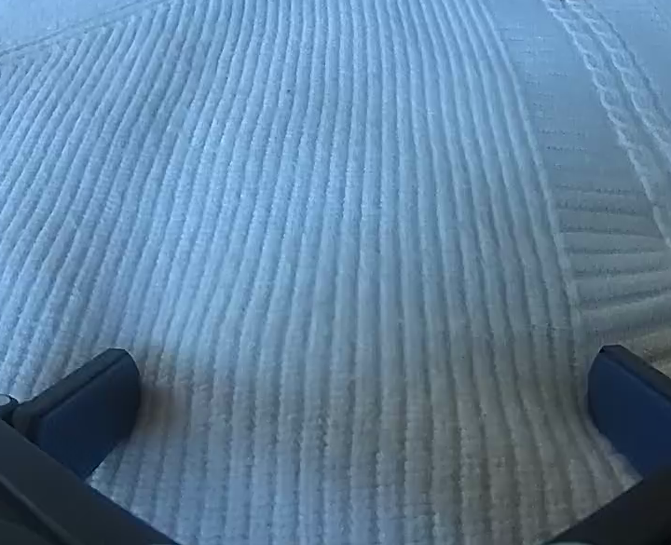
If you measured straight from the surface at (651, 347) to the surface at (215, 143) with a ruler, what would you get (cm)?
13.1
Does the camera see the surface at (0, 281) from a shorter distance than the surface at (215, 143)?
Yes
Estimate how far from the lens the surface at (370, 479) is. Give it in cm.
12.7
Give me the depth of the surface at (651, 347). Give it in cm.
14.6
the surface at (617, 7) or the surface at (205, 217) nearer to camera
surface at (205, 217)
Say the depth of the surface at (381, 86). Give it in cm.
21.8
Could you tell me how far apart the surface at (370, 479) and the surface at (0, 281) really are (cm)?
10.2
